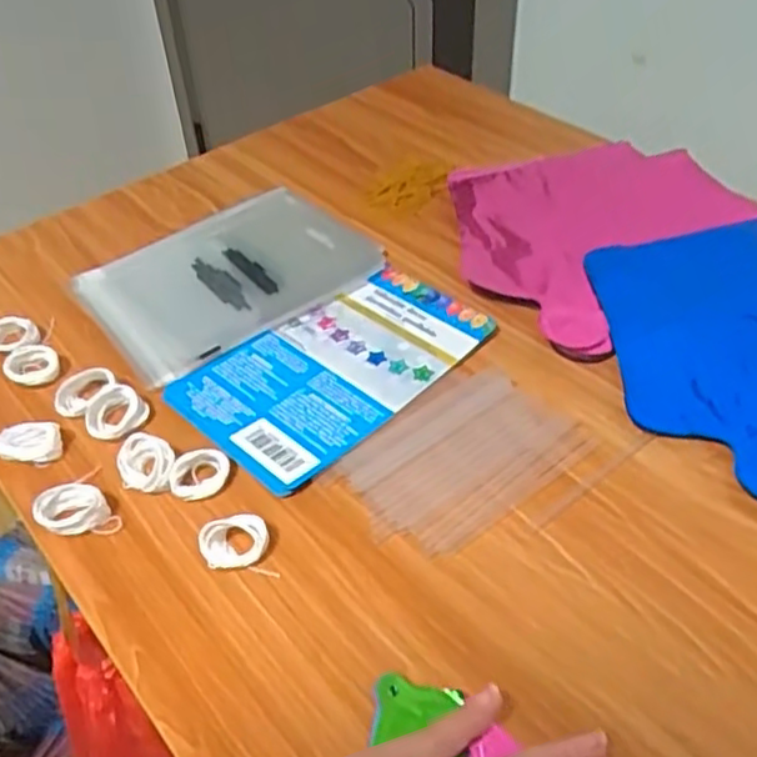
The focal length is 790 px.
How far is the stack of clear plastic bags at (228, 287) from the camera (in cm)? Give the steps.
Edges: (108, 337), (338, 219)
True size ≈ 18.7 cm
Apparent size = √((338 - 108)² + (337 - 219)²) = 259 px
Depth = focal length × true size / apparent size = 790 × 18.7 / 259 = 57.0 cm
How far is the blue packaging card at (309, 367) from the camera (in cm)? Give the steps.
Edges: (220, 449), (440, 291)
True size ≈ 17.0 cm
Apparent size = √((440 - 220)² + (449 - 291)²) = 271 px
Depth = focal length × true size / apparent size = 790 × 17.0 / 271 = 49.6 cm
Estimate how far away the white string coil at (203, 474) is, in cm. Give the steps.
Edges: (169, 473), (230, 473)
True size ≈ 3.3 cm
Apparent size = 230 - 169 = 61 px
Depth = focal length × true size / apparent size = 790 × 3.3 / 61 = 42.7 cm
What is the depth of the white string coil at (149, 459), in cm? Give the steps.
Edges: (145, 432), (145, 493)
True size ≈ 3.4 cm
Apparent size = 493 - 432 = 61 px
Depth = focal length × true size / apparent size = 790 × 3.4 / 61 = 44.0 cm
